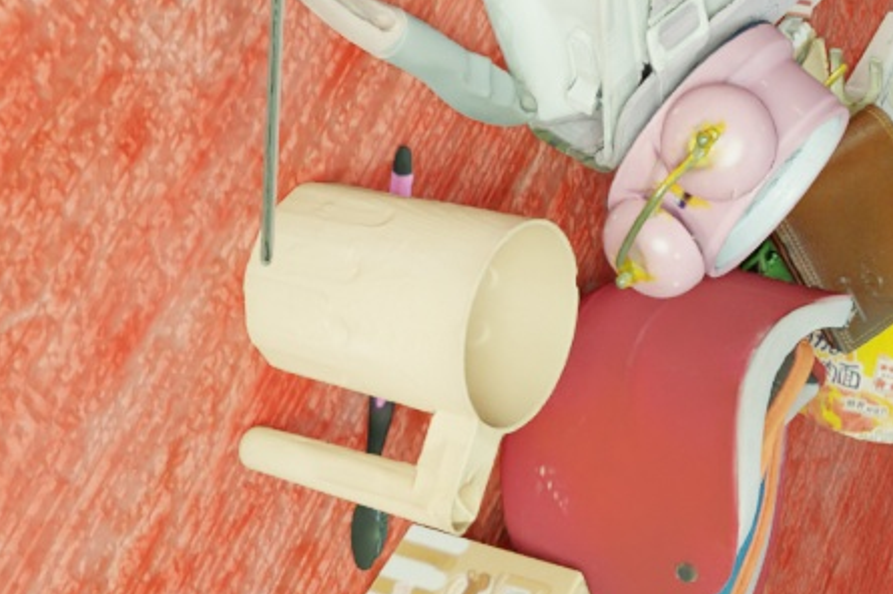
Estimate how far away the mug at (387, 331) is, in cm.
71.8
